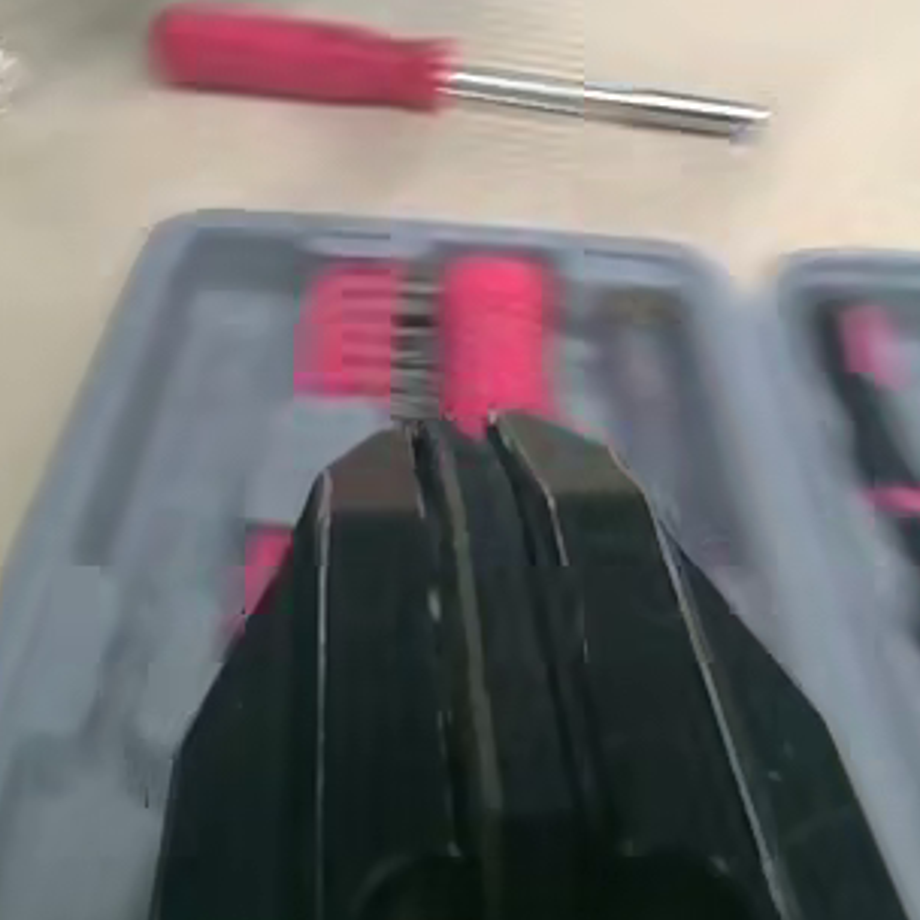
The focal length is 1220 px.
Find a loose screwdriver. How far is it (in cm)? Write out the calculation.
Position in the image: (328, 65)
Endpoints: (148, 42), (768, 111)
Apparent size = sqrt((768 - 148)^2 + (111 - 42)^2) = 624 px
True size ≈ 18.2 cm
Distance = focal length * true size / apparent size = 1220 * 18.2 / 624 = 35.6 cm
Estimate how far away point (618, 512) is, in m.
0.075
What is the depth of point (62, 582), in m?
0.189
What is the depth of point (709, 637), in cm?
6.7
